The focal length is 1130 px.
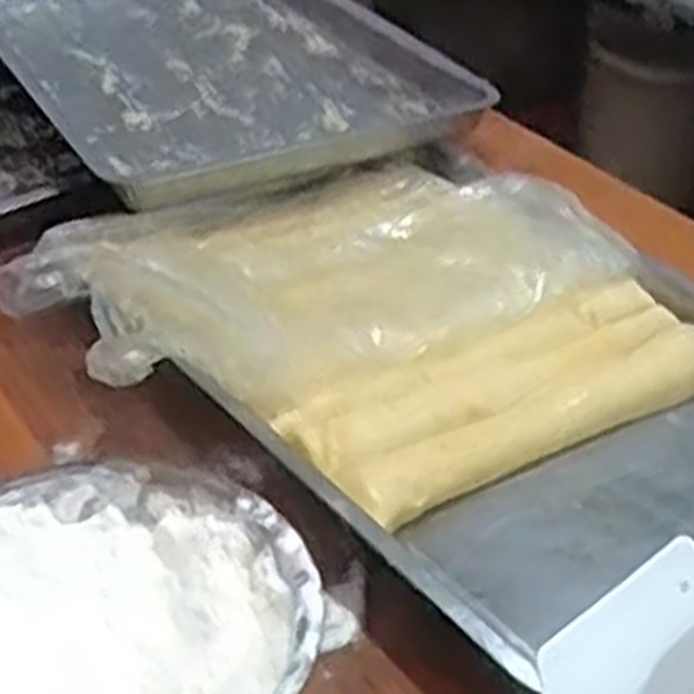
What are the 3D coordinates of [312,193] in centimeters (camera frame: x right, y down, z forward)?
(-3.0, -13.4, 99.4)

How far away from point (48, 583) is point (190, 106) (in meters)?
0.580

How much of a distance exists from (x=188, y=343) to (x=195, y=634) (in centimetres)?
20.5

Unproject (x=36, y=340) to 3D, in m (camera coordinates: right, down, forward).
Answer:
(-0.228, -0.005, 0.849)

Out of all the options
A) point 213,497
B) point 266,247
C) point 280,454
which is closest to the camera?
point 213,497

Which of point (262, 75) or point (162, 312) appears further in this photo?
point (262, 75)

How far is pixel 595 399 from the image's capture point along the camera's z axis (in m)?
0.815

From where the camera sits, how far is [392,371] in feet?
2.625

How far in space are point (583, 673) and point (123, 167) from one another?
644 millimetres

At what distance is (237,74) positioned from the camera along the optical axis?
1.173 m

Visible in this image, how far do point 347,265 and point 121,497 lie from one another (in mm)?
333

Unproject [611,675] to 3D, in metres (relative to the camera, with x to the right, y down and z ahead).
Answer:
(0.132, 0.164, 0.557)

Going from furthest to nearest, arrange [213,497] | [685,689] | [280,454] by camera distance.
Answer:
1. [280,454]
2. [213,497]
3. [685,689]

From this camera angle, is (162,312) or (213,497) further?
(162,312)

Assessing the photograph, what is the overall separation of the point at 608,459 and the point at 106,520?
0.341 meters

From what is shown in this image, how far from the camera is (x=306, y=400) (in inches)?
29.77

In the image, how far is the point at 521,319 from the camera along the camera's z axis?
33.46 inches

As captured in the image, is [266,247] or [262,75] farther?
[262,75]

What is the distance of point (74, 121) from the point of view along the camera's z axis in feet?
3.477

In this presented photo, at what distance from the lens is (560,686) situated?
1.782 feet

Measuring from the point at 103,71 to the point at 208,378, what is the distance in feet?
1.646

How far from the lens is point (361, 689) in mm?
605

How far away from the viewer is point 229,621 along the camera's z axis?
2.024ft
